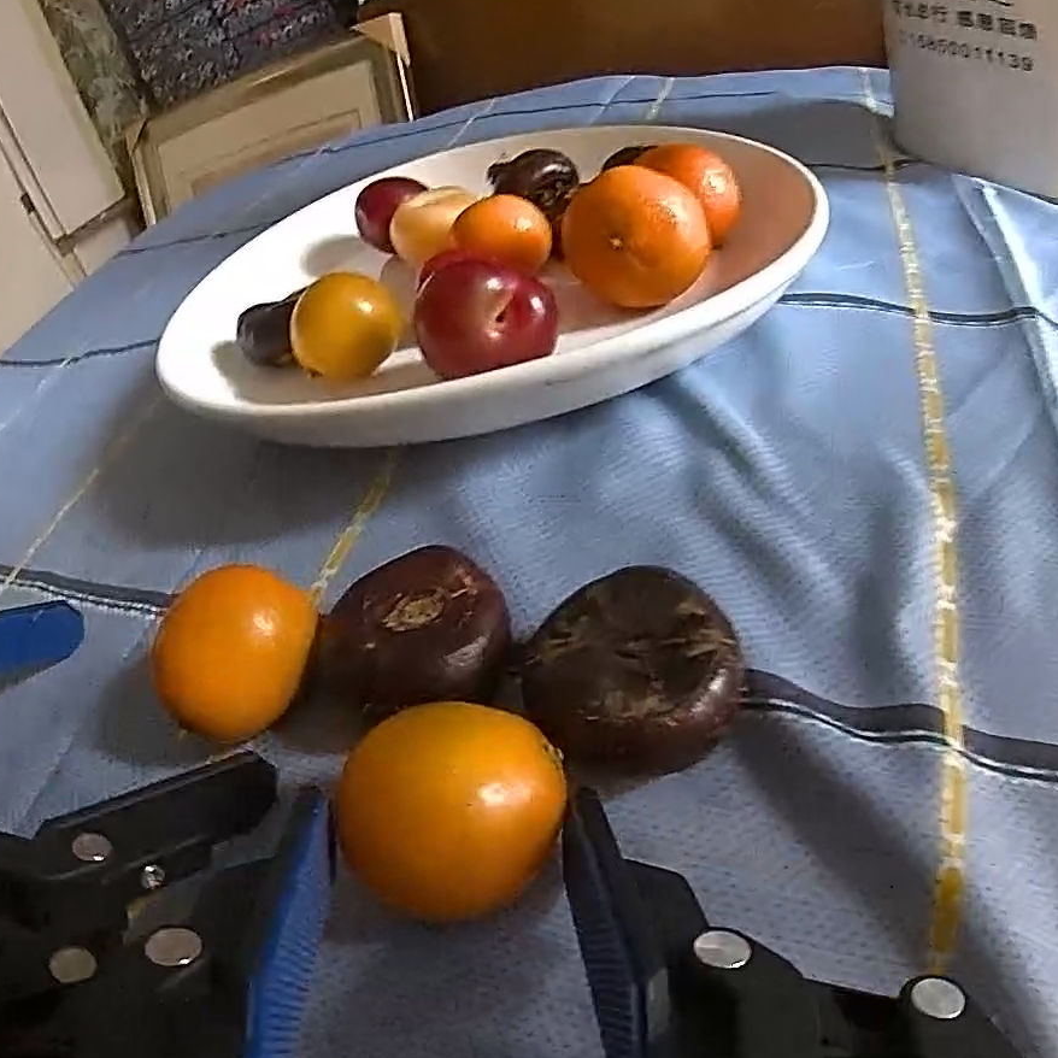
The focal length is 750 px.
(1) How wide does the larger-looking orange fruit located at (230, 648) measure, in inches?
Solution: About 1.4 inches
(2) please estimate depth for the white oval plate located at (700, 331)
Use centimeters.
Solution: About 16.6 centimeters
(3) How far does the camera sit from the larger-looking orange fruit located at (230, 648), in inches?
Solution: About 6.0 inches
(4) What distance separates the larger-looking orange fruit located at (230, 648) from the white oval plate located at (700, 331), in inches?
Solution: About 5.2 inches
